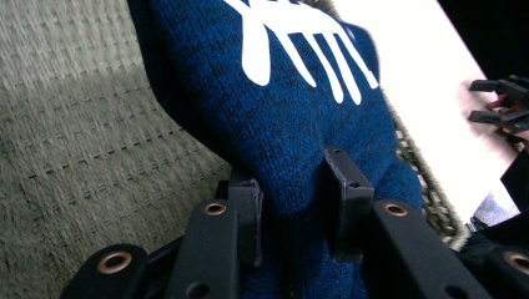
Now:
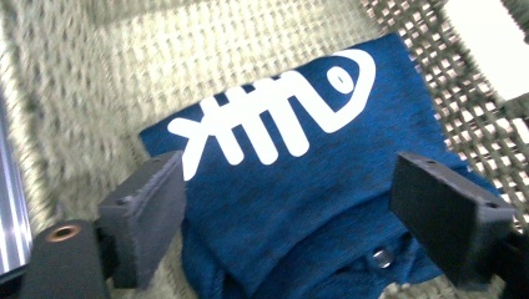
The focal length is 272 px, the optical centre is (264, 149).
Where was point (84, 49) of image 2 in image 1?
out of view
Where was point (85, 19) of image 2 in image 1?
out of view
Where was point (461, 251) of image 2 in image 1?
on the gripper
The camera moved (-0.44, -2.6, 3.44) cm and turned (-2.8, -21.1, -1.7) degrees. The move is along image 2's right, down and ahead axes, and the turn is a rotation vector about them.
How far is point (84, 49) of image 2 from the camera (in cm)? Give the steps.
In image 1: out of view, so can't triangulate
Estimated depth ≈ 19.8 cm
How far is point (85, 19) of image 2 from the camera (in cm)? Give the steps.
In image 1: out of view, so can't triangulate
Estimated depth ≈ 22.3 cm
